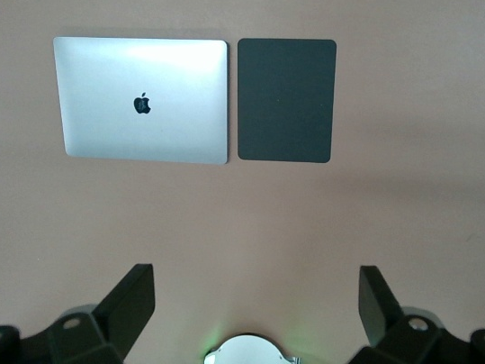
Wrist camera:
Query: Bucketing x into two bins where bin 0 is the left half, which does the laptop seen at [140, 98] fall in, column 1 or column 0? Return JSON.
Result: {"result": "column 0"}
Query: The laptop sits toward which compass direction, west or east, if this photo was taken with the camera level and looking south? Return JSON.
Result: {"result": "east"}
